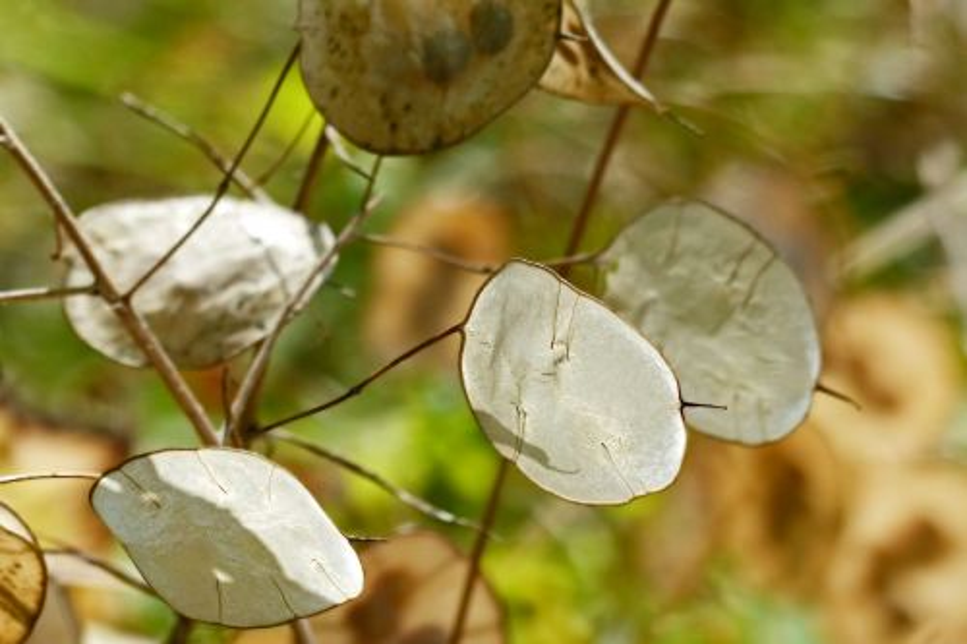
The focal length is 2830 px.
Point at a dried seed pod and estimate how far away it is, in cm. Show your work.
Location: (227, 536)
Edge pixels: (97, 484), (360, 590)
Size in the image = sqrt((360 - 97)^2 + (590 - 484)^2) = 284 px
Actual size ≈ 3.9 cm
Depth = focal length * actual size / size in the image = 2830 * 3.9 / 284 = 38.9 cm
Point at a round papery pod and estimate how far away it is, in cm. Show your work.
Location: (196, 275)
Edge pixels: (64, 300), (331, 248)
Size in the image = sqrt((331 - 64)^2 + (300 - 248)^2) = 272 px
Actual size ≈ 4.2 cm
Depth = focal length * actual size / size in the image = 2830 * 4.2 / 272 = 43.7 cm
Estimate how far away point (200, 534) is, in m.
0.390
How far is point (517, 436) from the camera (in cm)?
38.8
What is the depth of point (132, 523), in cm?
39.1
